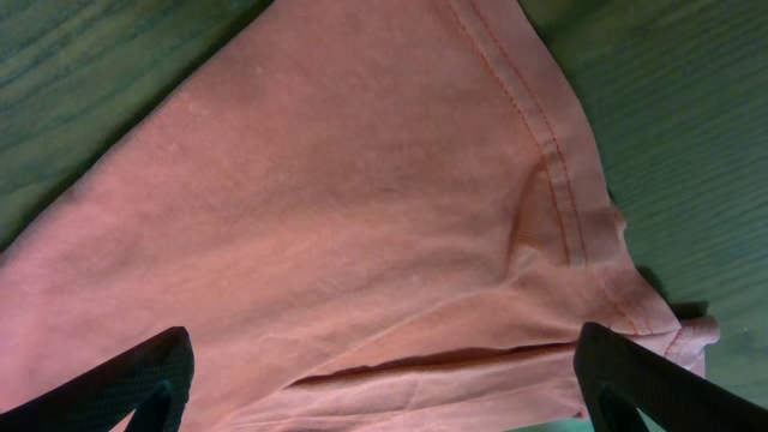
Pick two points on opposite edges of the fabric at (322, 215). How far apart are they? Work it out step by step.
Actual size ≈ 24.4 cm
Opposite edges: (42, 215), (618, 215)
Size in pixels = 618 − 42 = 576 px
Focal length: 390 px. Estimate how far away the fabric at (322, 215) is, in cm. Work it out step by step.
Distance = focal length × actual size / size in pixels = 390 × 24.4 / 576 = 16.5 cm
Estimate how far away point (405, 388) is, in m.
0.228
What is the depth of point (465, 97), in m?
0.141
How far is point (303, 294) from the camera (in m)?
0.188
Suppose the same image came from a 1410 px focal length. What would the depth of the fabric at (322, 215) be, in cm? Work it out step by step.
Distance = focal length × actual size / size in pixels = 1410 × 24.4 / 576 = 59.7 cm
